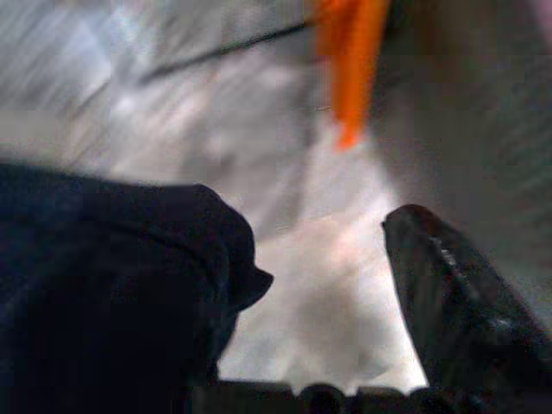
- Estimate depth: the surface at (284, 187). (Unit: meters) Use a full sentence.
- Seen from the camera, the surface at (284, 187) lies at a depth of 0.788 m.
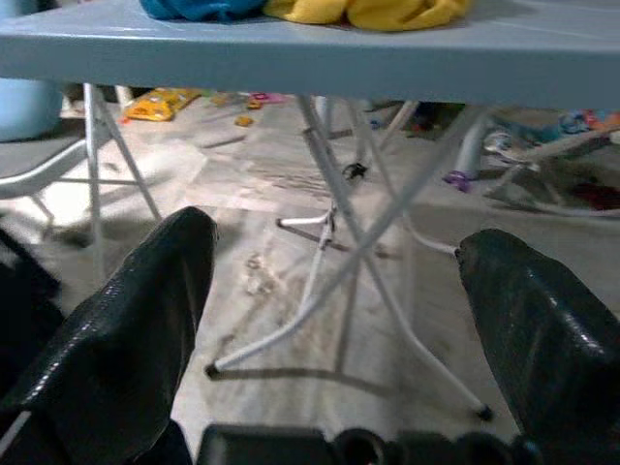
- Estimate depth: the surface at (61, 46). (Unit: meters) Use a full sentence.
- Seen from the camera, the surface at (61, 46) lies at a depth of 0.352 m.
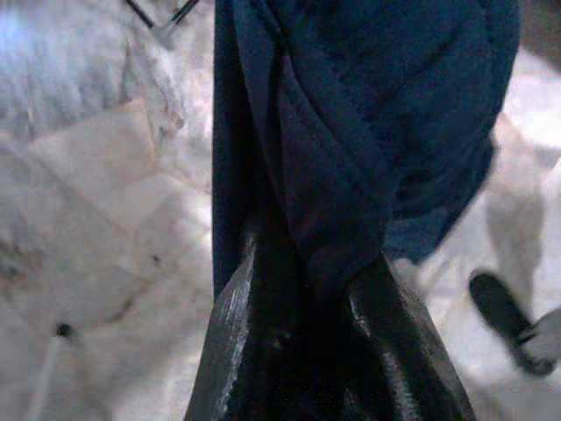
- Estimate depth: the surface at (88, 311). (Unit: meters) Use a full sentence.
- Seen from the camera, the surface at (88, 311) lies at a depth of 0.807 m.
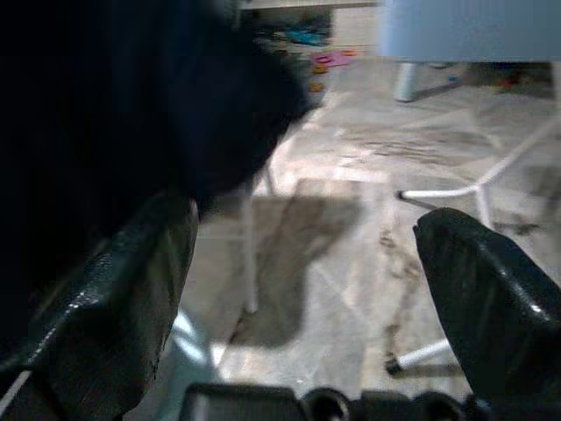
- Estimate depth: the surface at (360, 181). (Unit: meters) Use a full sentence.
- Seen from the camera, the surface at (360, 181) lies at a depth of 1.193 m.
